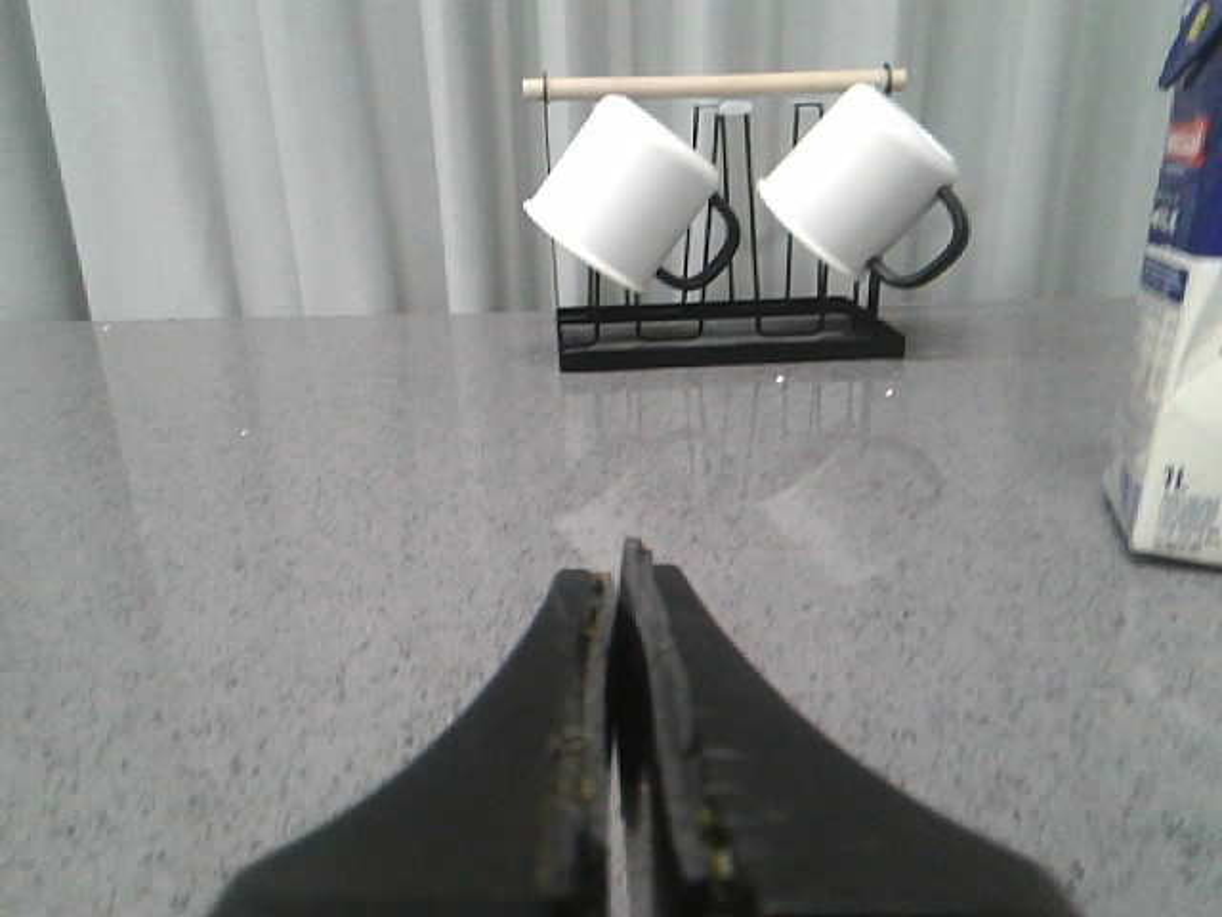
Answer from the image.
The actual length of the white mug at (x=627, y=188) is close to 12.6 centimetres.
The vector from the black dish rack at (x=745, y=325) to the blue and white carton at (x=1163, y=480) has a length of 39.6 centimetres.
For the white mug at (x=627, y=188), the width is 8.8 centimetres.
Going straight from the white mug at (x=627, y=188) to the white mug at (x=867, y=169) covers 14.1 centimetres.
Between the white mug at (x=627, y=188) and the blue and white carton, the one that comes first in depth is the blue and white carton.
